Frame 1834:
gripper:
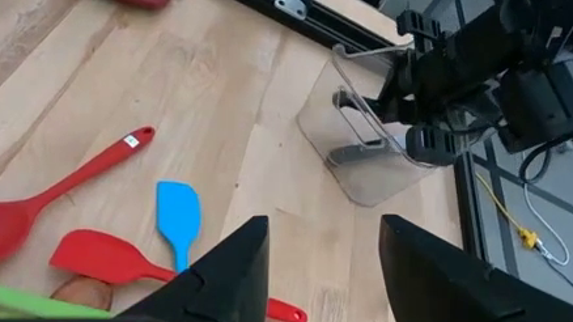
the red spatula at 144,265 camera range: 13.0 inches
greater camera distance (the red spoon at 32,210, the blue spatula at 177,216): the blue spatula
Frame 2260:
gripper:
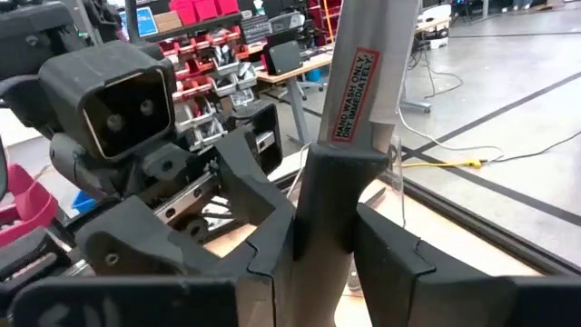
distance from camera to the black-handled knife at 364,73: 2.9 inches
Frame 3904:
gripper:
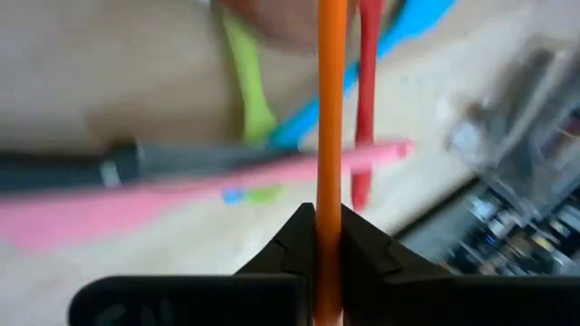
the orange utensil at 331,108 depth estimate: 3.0 inches
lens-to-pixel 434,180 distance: 16.3 inches
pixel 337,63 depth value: 3.0 inches
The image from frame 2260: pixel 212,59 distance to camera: 83.4 inches
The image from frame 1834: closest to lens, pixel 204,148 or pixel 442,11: pixel 204,148
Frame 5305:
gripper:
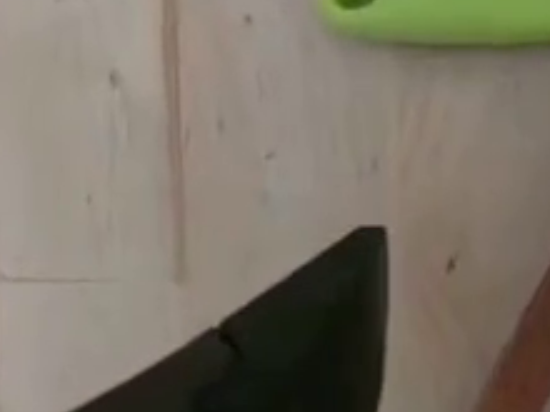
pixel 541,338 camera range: 5.2 inches
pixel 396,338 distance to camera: 6.1 inches
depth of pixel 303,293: 3.4 inches
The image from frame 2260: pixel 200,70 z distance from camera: 83.1 inches
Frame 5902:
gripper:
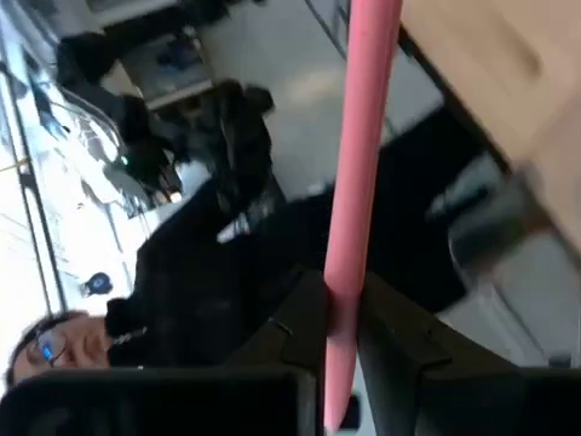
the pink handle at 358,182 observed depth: 3.1 inches
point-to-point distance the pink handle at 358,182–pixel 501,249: 10.8 inches
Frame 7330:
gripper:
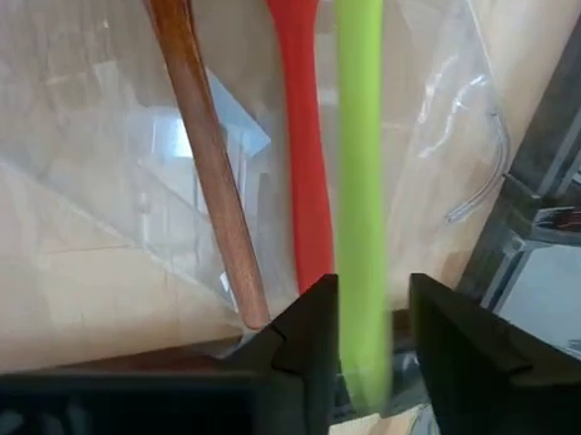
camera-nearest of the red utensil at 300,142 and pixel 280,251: the red utensil at 300,142
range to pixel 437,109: 6.1 inches
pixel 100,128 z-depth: 5.1 inches
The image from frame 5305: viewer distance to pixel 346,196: 6.2 inches
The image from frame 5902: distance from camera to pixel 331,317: 3.4 inches
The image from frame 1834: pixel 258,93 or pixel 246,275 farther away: pixel 258,93
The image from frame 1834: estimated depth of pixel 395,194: 21.0 inches
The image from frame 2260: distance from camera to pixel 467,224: 16.4 inches
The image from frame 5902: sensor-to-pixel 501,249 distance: 11.9 inches
